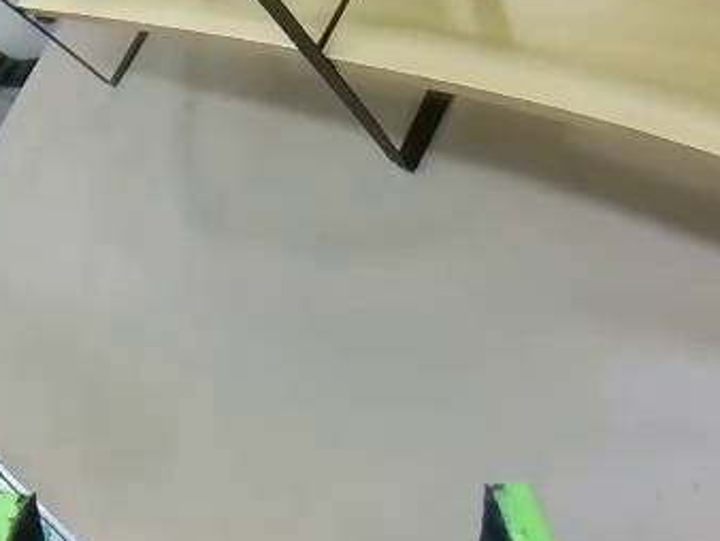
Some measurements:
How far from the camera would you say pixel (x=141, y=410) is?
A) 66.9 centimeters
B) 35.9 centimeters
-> A)
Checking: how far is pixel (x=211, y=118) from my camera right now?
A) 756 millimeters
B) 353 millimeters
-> A)
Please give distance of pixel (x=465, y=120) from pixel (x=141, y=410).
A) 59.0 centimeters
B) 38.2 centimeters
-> B)
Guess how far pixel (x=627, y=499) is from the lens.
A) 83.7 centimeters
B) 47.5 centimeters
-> B)
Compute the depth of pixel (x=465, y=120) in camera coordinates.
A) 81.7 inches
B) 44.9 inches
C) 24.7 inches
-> C)
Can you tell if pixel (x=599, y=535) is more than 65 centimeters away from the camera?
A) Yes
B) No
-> B)
